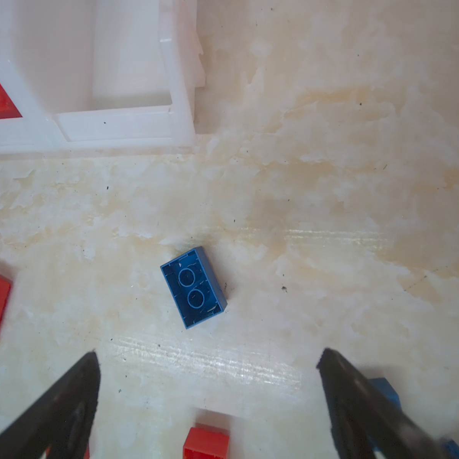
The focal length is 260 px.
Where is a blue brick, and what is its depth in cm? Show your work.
Pixel: (189, 274)
Edge pixels: (180, 256), (207, 317)
Size in the image = √((207 - 180)² + (317 - 256)²) = 67 px
Actual size ≈ 4.8 cm
Depth = focal length · actual size / size in the image = 260 · 4.8 / 67 = 18.6 cm
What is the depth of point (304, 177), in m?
0.196
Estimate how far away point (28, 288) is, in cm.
25.3
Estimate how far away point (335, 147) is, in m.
0.192
